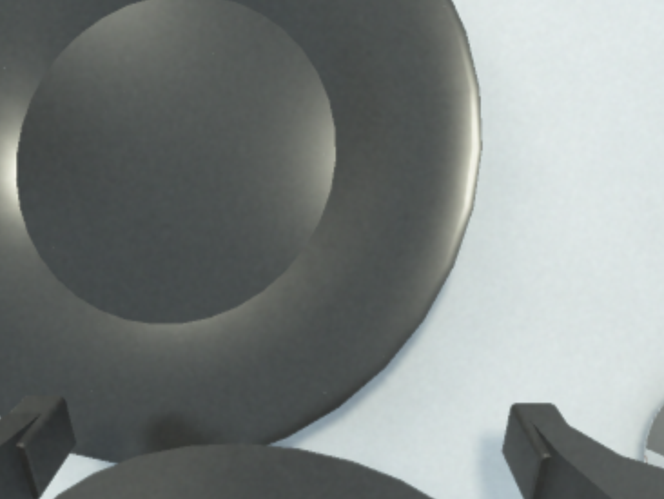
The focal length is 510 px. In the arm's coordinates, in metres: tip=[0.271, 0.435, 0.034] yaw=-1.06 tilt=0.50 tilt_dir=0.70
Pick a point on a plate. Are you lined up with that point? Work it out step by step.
Plate: pixel (178, 180)
Where the gripper would land: (298, 409)
Gap right in the picture ~ -0.045 m
Gap up in the picture ~ 0.076 m
Picture right, in the arm's axes = (cos(yaw), sin(yaw)) = (cos(-1.06), sin(-1.06)) = (0.489, -0.872)
Picture up, in the arm's axes = (-sin(yaw), cos(yaw)) = (0.872, 0.489)
Move = gap right * picture right + gap up * picture up = -0.045 * (0.489, -0.872) + 0.076 * (0.872, 0.489) = (0.044, 0.076) m
Goal = tip + move = (0.271, 0.435) + (0.044, 0.076) = (0.315, 0.511) m
Distance to move = sqrt(0.044**2 + 0.076**2) = 0.088 m
Lined up (within 0.02 m)? 0.088 >= 0.02, so no
